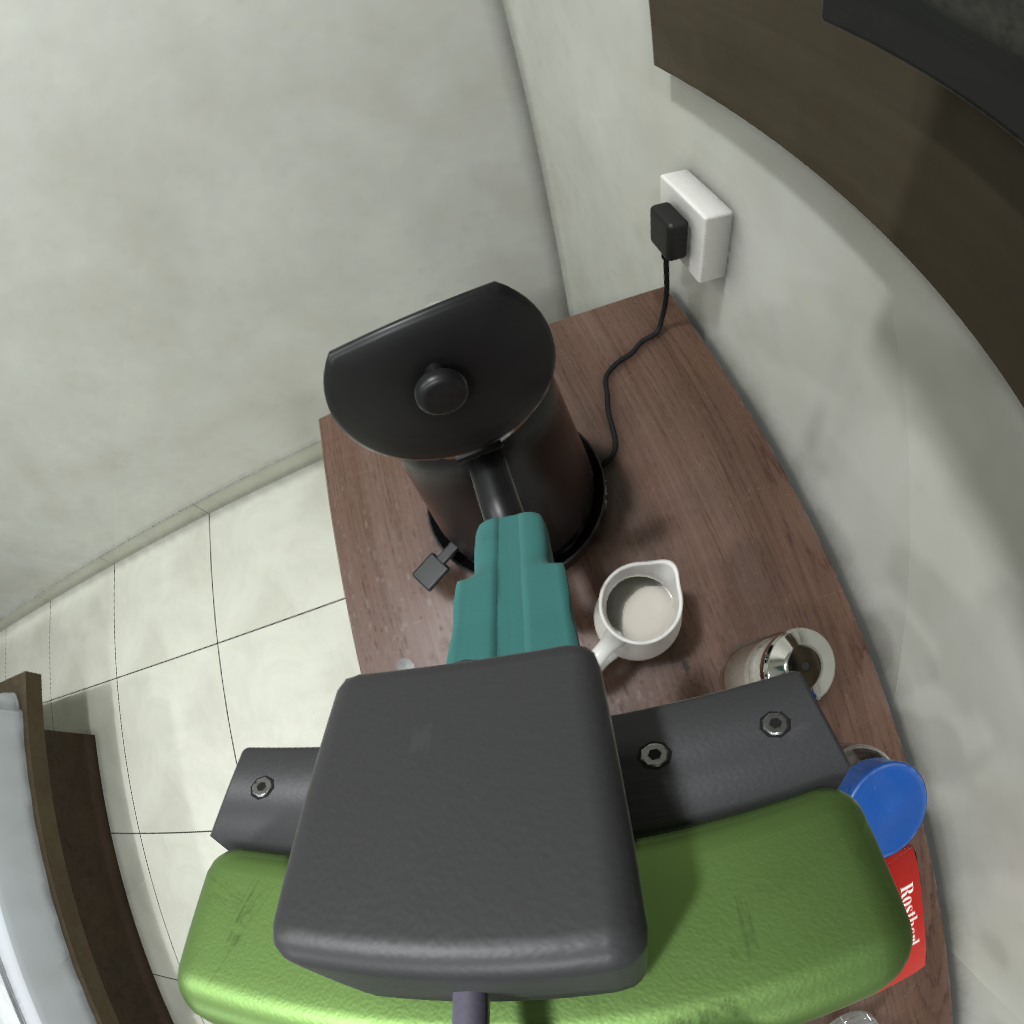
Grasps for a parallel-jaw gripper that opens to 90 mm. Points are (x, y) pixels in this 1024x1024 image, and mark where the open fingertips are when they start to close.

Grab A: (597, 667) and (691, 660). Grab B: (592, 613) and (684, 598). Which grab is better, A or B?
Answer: B

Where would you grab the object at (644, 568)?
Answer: [[586, 598], [690, 619]]

